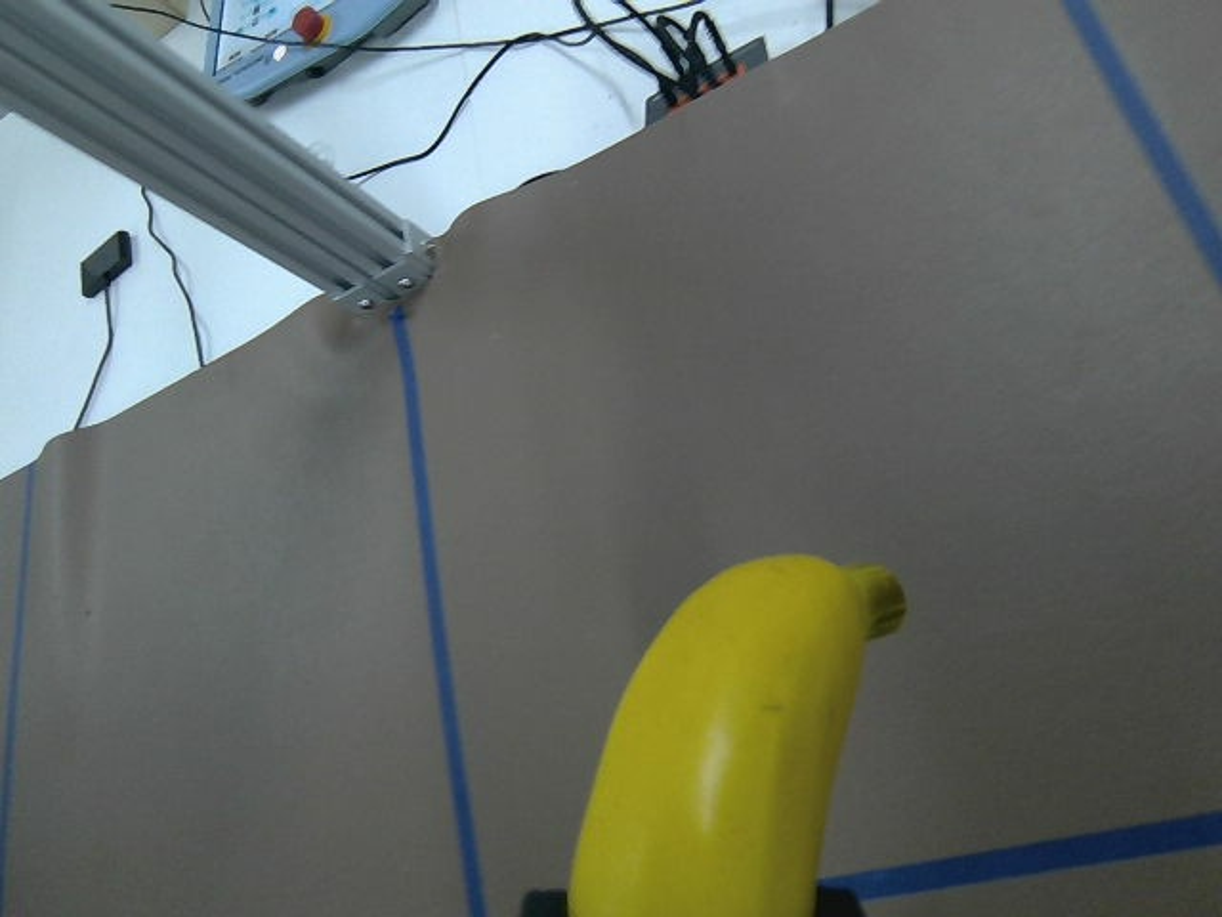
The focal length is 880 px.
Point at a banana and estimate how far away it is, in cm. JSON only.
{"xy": [707, 812], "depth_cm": 13.7}
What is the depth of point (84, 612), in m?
0.633
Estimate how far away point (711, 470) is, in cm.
42.3
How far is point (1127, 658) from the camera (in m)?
0.321
